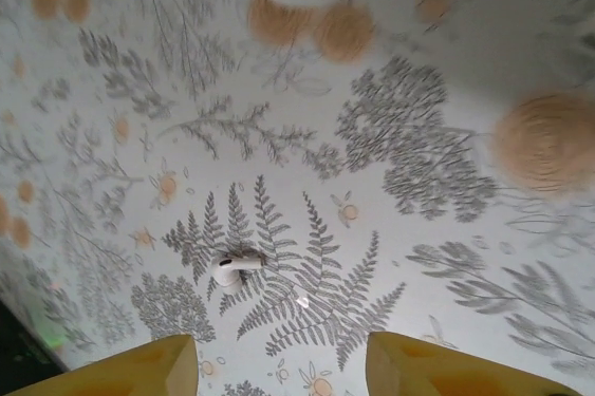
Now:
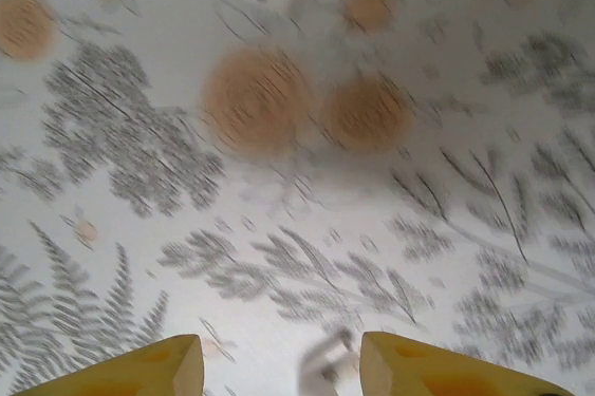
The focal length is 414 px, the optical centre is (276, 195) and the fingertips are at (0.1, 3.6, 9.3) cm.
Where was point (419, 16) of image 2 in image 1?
out of view
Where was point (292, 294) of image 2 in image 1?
[531, 322]
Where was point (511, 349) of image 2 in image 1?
out of view
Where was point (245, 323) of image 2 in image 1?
[472, 331]
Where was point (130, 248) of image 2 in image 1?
[384, 237]
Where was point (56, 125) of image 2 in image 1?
[349, 119]
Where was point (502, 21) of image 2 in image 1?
out of view
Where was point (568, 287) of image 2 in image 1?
out of view
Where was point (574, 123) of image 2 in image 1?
out of view
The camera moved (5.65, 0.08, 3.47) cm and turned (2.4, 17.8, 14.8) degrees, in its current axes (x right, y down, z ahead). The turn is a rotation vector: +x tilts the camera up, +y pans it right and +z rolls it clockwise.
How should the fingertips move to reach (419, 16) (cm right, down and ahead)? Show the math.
Same point in image 1: out of view, so can't triangulate
Depth by eye ≈ 14.5 cm
Right of the camera = (x − centre x) × depth ÷ focal length = (419 − 276) × 14.5 ÷ 414 = 5.0 cm
Down from the camera = (y − centre y) × depth ÷ focal length = (16 − 195) × 14.5 ÷ 414 = -6.3 cm
Offset = (right, down, depth) − fingertips = (5.0, -6.3, 14.5) − (0.1, 3.6, 9.3) = (4.9, -9.9, 5.2) cm
Would closing now pinch that exact spot? no
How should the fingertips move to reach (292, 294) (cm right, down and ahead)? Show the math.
Same point in image 1: (531, 322)
Lens distortion: small
With the camera's turn undone = (531, 322) rotated by (-2.4, -17.8, -14.8) degrees = (403, 277)
Shift in x = 403 − 292 = 111 px
Pixels from centre = 403 − 276 = 127 px
Depth = (focal length × move right − pixels from centre × move ahead) ÷ shift = (414 × 5.65 − 127 × 3.47) ÷ 111 = (2339.1 − 440.69) ÷ 111 = 1898.41 ÷ 111 = 17.1 cm
Right of the camera = (x − centre x) × depth ÷ focal length = (292 − 276) × 17.1 ÷ 414 = 0.7 cm
Down from the camera = (y − centre y) × depth ÷ focal length = (294 − 195) × 17.1 ÷ 414 = 4.1 cm
Offset = (right, down, depth) − fingertips = (0.7, 4.1, 17.1) − (0.1, 3.6, 9.3) = (0.6, 0.5, 7.8) cm
Would closing now pinch that exact spot? no
